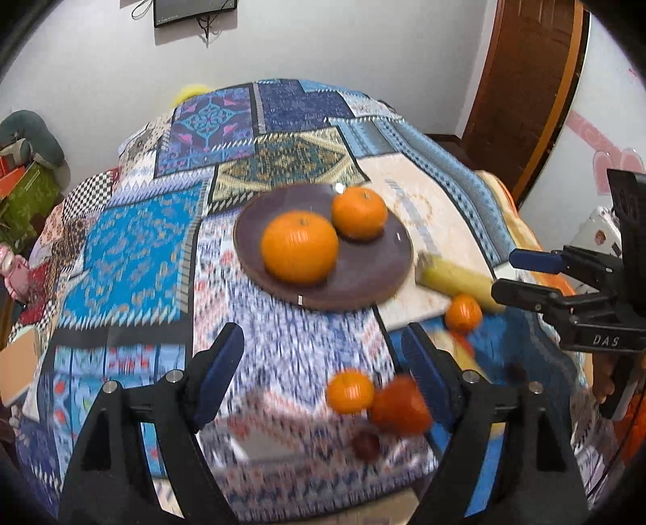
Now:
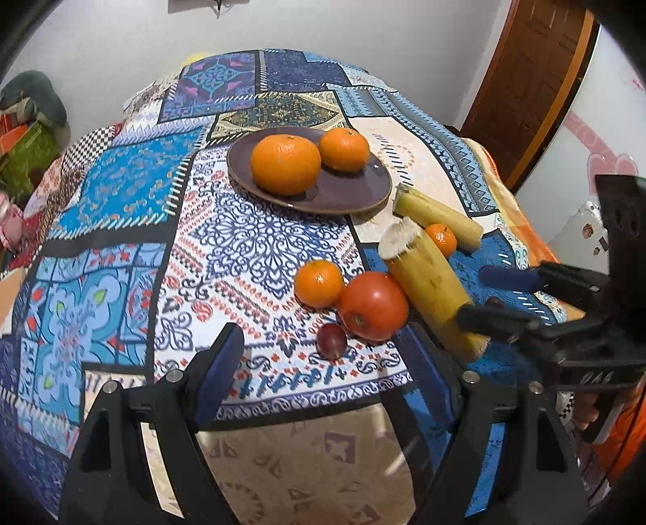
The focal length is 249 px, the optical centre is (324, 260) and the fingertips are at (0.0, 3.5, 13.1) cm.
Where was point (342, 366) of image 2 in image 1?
[376, 464]
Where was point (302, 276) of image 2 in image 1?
[334, 391]
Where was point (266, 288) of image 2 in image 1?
[298, 398]
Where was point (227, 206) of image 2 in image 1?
[243, 299]
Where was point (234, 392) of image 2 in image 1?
[283, 499]
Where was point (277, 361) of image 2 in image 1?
[318, 468]
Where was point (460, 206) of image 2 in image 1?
[482, 260]
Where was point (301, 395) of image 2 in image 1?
[342, 494]
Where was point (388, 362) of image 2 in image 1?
[417, 453]
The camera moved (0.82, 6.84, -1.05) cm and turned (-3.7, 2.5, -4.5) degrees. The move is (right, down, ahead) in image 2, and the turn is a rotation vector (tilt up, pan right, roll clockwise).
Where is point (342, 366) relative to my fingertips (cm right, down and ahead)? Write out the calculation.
Same point in image 1: (376, 464)
Lens distortion: too large to triangulate
Estimated depth: about 14.6 cm
Right of the camera: about 1.2 cm
Down from the camera: about 6.7 cm
Offset = (right, down, depth) - fingertips = (1.2, 6.7, 14.6) - (0.0, 3.5, 13.1) = (1.2, 3.2, 1.5) cm
Between the fingers? no
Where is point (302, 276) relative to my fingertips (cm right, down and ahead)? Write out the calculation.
Same point in image 1: (334, 391)
Lens distortion: too large to triangulate
Estimated depth: about 16.7 cm
Right of the camera = (x - centre x) * depth / focal length = (302 - 324) * 16.7 / 249 = -1.5 cm
Down from the camera = (y - centre y) * depth / focal length = (276 - 260) * 16.7 / 249 = 1.1 cm
Offset = (right, down, depth) - fingertips = (-1.5, 1.1, 16.7) - (0.0, 3.5, 13.1) = (-1.5, -2.4, 3.6) cm
Between the fingers? no
